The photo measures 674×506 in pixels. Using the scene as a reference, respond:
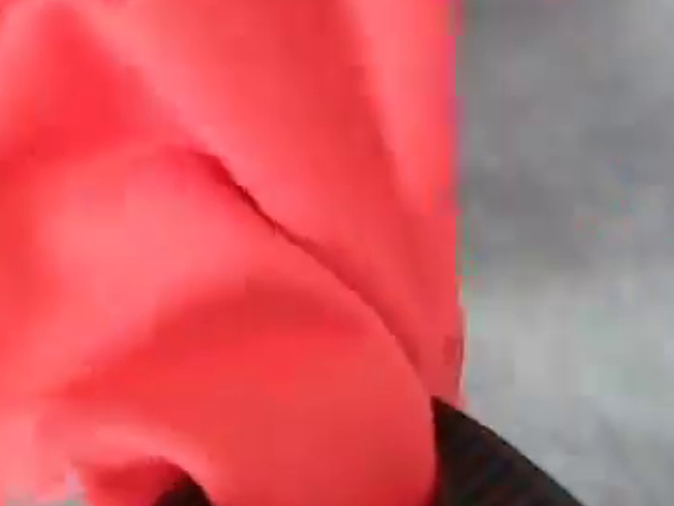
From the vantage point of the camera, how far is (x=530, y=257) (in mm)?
178

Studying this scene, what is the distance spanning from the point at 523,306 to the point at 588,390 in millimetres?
28

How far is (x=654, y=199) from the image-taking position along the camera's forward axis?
0.166m

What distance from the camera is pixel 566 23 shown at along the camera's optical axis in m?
0.153

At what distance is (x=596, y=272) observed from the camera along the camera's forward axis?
0.578ft

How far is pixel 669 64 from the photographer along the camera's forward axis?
153mm

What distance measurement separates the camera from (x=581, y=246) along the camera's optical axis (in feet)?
0.571

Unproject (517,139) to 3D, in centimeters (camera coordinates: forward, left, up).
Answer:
(16.5, -3.6, 2.3)

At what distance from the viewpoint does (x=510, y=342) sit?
189 millimetres

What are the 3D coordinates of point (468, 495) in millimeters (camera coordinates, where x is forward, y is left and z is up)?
(104, -16, -30)

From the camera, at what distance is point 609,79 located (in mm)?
156

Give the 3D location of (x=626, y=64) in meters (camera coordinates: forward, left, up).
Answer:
(0.154, -0.054, 0.035)

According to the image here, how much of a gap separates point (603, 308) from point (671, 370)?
0.075ft

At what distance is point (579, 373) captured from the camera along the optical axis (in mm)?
189
